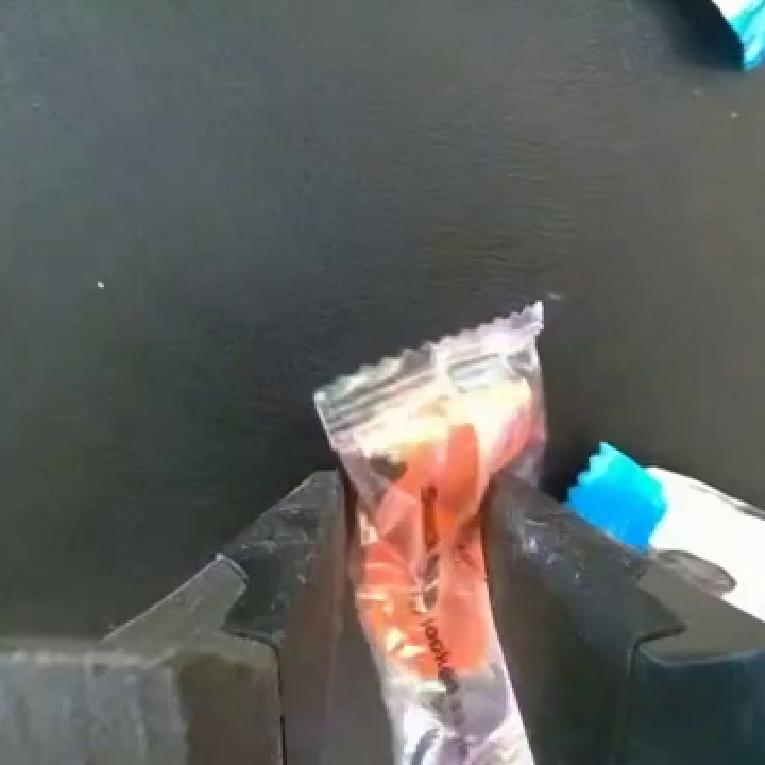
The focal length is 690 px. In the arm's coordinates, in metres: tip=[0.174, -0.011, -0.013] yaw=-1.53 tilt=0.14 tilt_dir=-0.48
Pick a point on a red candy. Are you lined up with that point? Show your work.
Red candy: at (432, 500)
Where the gripper would land: (421, 507)
Error right in the picture ≈ 0.000 m
Error up in the picture ≈ 0.005 m
Picture right, in the arm's axes = (cos(yaw), sin(yaw)) = (cos(-1.53), sin(-1.53)) = (0.041, -0.999)
Picture up, in the arm's axes = (-sin(yaw), cos(yaw)) = (0.999, 0.041)
Move = error right · picture right + error up · picture up = 0.000 · (0.041, -0.999) + 0.005 · (0.999, 0.041) = (0.005, 0.000) m
New position = tip + move = (0.174, -0.011) + (0.005, 0.000) = (0.179, -0.011) m
Length of the move = √(0.005² + 0.000²) = 0.005 m
Lined up (within 0.02 m)? 0.005 < 0.02, so yes
